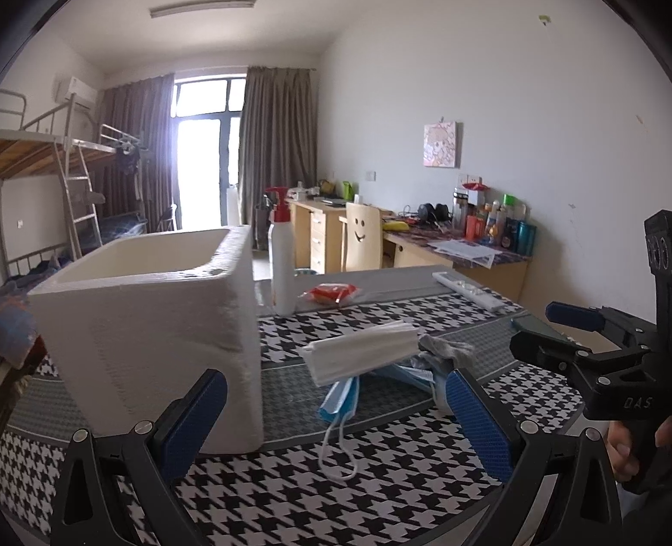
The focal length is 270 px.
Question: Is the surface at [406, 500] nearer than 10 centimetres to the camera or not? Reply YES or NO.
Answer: NO

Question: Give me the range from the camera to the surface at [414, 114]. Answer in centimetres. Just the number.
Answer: 162.5

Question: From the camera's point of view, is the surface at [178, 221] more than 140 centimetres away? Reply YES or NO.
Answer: YES

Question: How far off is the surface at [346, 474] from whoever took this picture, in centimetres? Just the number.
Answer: 16.9

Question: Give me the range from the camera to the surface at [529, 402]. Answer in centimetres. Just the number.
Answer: 22.7

